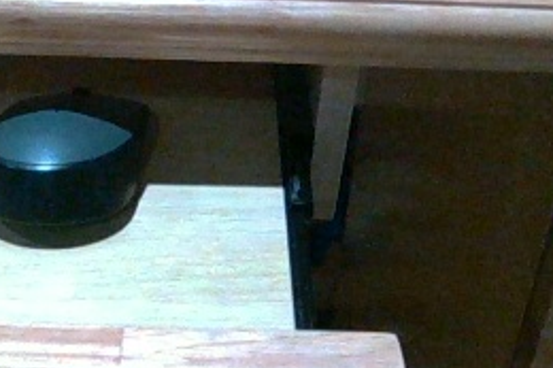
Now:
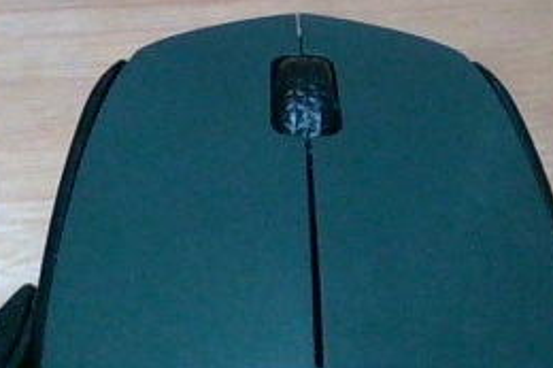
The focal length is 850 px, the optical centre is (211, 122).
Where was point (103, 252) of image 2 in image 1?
moved
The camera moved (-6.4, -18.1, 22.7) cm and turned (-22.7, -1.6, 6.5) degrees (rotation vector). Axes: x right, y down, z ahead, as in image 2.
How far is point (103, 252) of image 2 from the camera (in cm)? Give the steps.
In image 1: it moved, so can't triangulate
Estimated depth ~ 8.7 cm
